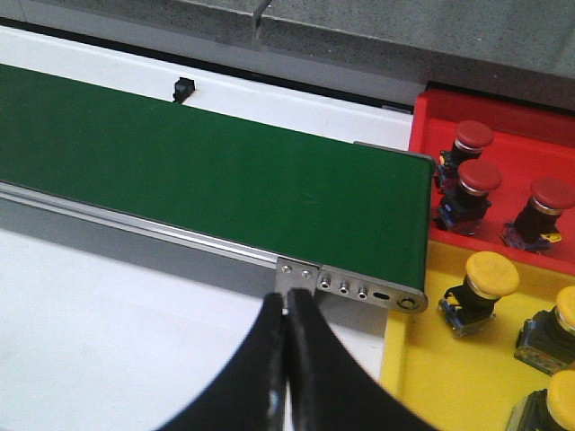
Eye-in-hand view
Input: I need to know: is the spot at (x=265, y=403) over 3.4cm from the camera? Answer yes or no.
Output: yes
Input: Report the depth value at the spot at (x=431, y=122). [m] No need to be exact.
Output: around 0.57m
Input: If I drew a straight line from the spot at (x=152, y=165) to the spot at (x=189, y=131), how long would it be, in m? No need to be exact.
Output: around 0.05m
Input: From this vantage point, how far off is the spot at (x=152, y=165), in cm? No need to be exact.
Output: around 39cm
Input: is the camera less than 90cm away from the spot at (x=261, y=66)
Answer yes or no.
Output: yes
